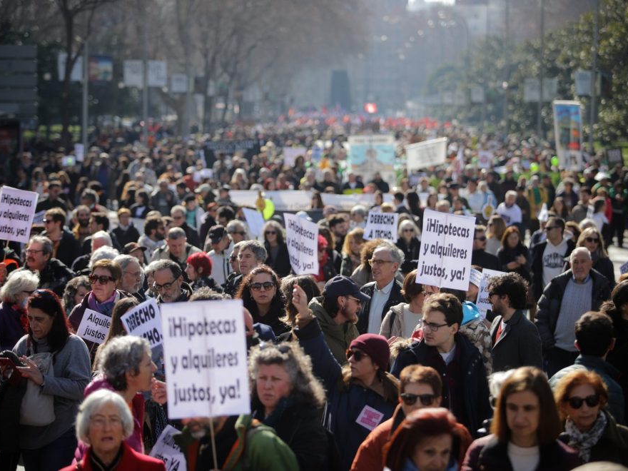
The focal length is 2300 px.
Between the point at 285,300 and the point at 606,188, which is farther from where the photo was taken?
the point at 606,188

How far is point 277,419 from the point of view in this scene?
10.1 m

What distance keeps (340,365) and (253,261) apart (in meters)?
4.41

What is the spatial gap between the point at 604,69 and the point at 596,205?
122 ft

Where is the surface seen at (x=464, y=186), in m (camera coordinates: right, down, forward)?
(3.51, -1.14, 53.75)

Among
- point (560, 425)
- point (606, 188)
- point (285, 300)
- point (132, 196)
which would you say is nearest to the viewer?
point (560, 425)

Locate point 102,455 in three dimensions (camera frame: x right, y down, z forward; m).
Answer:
(-0.88, 0.92, 9.59)

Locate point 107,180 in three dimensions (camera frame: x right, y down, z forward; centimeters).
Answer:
(-462, -122, 5143)

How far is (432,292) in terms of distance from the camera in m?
16.1

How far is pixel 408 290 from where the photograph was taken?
15.6 metres

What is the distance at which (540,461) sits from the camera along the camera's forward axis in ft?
30.4

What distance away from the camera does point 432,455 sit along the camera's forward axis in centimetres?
885

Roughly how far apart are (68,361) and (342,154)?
5819 centimetres

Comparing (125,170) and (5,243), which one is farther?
(125,170)

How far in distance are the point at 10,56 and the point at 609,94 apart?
18.7 meters

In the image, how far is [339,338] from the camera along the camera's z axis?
14.2 meters

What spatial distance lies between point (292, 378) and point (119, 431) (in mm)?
999

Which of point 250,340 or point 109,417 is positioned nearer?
point 109,417

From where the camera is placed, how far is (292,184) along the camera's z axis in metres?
48.3

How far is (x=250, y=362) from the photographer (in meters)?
10.5

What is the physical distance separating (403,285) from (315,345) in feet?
11.4

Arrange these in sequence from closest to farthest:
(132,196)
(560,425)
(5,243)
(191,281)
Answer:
(560,425) < (191,281) < (5,243) < (132,196)

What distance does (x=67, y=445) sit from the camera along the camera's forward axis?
12492 mm
